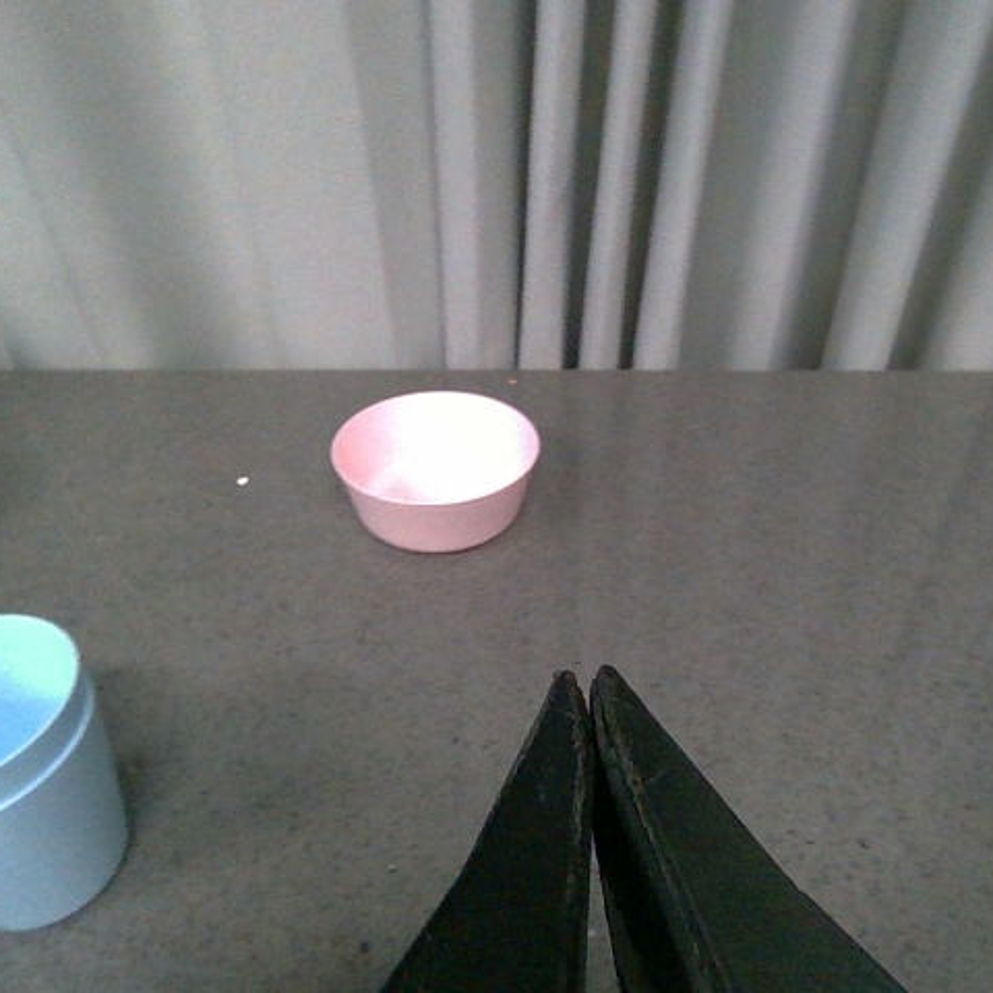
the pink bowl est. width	111 millimetres
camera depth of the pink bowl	529 millimetres
